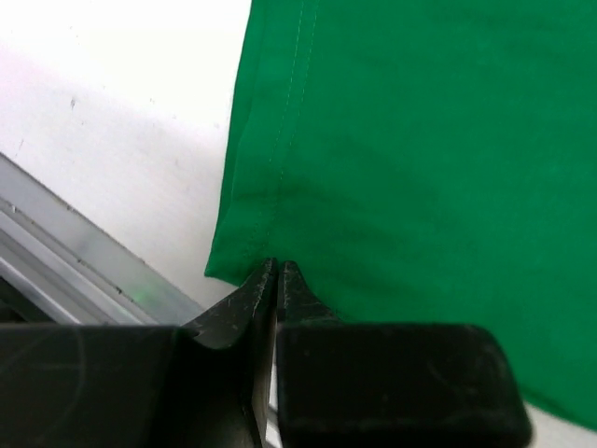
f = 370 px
From the lens, the point at (576,372) is about 12.9 centimeters away.
The front-to-back separation from the point at (258,276) back to the point at (303,126) is 2.5 centimeters.
Along the camera's viewing axis, the point at (470,126) is 12.9 centimeters out.
